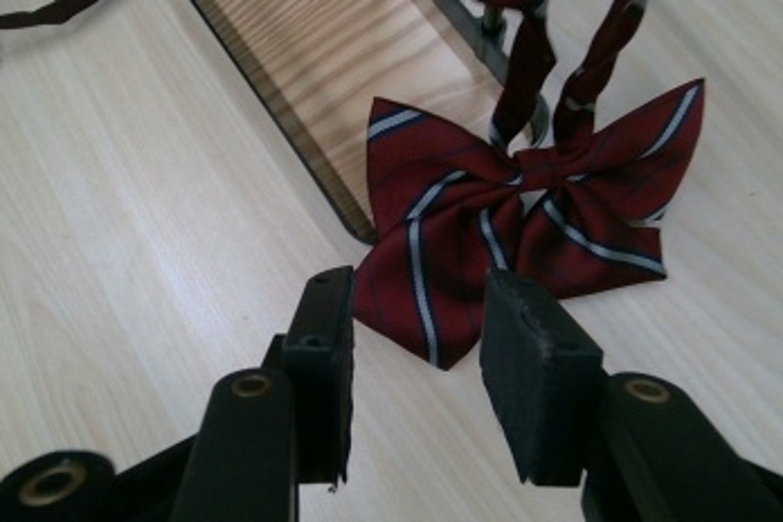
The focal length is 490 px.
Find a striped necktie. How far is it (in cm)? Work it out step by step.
Pixel: (545, 212)
Opposite edges: (379, 231), (703, 95)
Apparent size = √((703 - 379)² + (231 - 95)²) = 351 px
True size ≈ 12.8 cm
Distance = focal length · true size / apparent size = 490 · 12.8 / 351 = 17.9 cm
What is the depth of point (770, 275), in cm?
21.1
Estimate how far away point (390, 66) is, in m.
0.235
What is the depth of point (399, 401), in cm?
22.4
